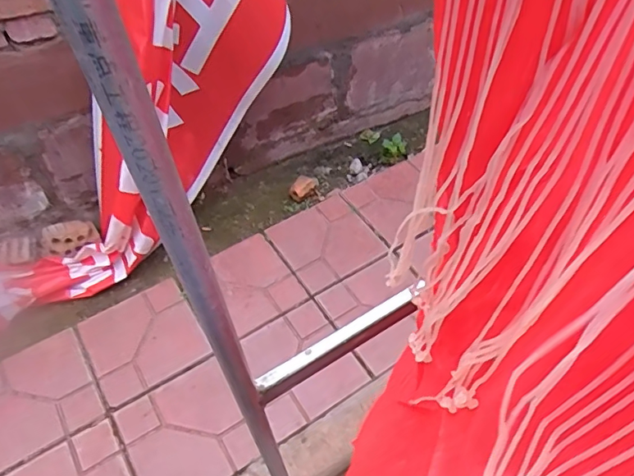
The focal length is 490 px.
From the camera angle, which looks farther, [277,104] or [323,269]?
[277,104]

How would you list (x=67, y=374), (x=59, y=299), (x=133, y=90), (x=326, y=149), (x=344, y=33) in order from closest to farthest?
(x=133, y=90) < (x=67, y=374) < (x=59, y=299) < (x=344, y=33) < (x=326, y=149)

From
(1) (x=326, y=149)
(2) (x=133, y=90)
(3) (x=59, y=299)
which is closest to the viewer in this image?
(2) (x=133, y=90)

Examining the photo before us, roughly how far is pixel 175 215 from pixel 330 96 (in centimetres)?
157.1

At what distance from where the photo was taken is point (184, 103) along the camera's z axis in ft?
4.718

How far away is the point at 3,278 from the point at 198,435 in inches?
28.97

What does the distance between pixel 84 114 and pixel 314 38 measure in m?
0.764

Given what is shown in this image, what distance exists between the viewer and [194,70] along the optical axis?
1.423 meters

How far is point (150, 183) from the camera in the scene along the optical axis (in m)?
0.294

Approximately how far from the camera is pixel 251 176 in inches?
70.18

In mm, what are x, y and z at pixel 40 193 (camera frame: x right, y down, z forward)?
(-808, -131, 1446)

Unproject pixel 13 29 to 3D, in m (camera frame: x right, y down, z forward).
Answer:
(-0.747, -0.512, 1.218)

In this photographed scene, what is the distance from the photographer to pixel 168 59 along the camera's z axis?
1.339 metres

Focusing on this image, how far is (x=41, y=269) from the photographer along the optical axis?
57.14 inches

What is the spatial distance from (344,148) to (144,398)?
1.136m

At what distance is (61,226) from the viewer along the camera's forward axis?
1.487 m

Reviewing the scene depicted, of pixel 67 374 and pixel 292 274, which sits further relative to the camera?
pixel 292 274

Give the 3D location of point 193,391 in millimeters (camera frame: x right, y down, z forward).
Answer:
(-322, 402, 1290)

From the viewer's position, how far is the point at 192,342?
4.497 ft

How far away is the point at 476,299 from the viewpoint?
236 mm

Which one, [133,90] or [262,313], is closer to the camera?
[133,90]

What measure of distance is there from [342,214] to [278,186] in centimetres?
26.1

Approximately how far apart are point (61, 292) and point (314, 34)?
1.133 metres
